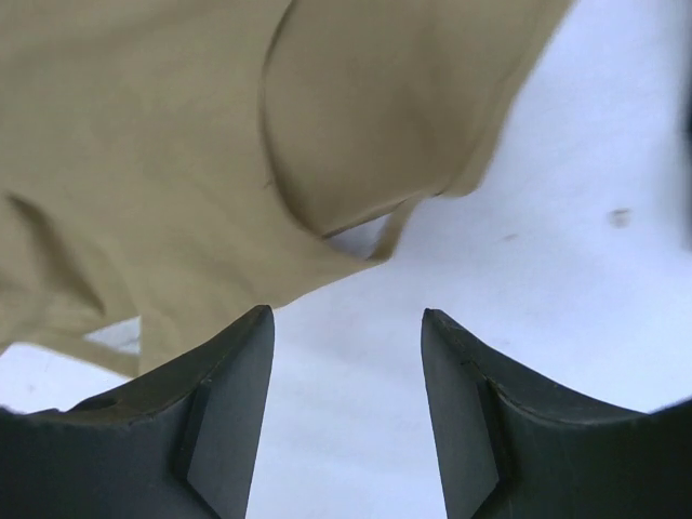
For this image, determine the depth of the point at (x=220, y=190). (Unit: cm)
I'd estimate 18.6 centimeters.
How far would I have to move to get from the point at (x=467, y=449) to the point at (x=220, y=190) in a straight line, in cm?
It comes to 13.7 centimeters.
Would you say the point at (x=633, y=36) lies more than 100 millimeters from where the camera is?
Yes
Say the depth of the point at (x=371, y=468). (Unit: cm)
It's about 30.1 centimeters away.
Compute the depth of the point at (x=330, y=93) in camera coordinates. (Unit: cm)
It's about 17.1 centimeters away.
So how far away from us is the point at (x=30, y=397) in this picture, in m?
It's roughly 0.232 meters from the lens.
